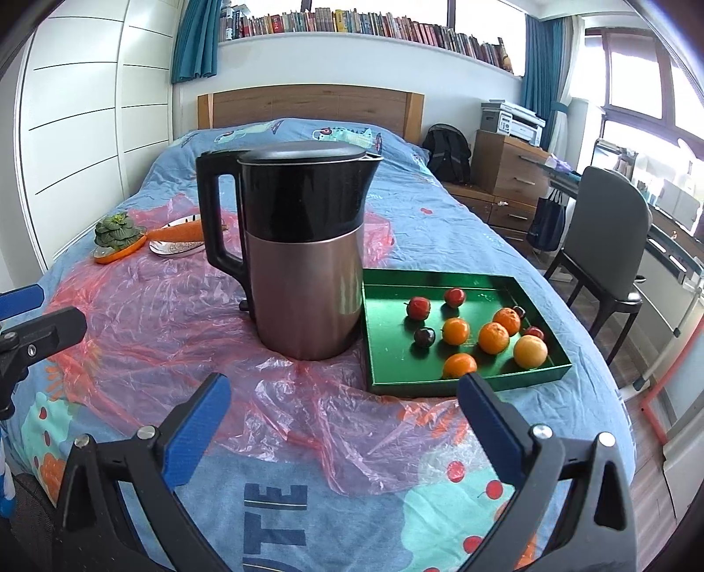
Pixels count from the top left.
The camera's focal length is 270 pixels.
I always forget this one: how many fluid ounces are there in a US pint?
16 fluid ounces

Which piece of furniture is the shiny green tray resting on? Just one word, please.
Bed

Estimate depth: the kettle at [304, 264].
The camera's distance to the kettle at [304, 264] comes out to 25.5 cm.

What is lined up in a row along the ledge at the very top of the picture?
It is a long row of books.

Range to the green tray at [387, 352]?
The z-distance from the camera to the green tray at [387, 352] is 33.8 cm.

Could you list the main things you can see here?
I can see a bed, a kettle, a green tray of fruit, a pink plastic sheet, broccoli, a carrot, a plate, a chair, a black backpack, curtains and a row of books.

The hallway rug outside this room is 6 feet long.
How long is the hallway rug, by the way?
6 feet

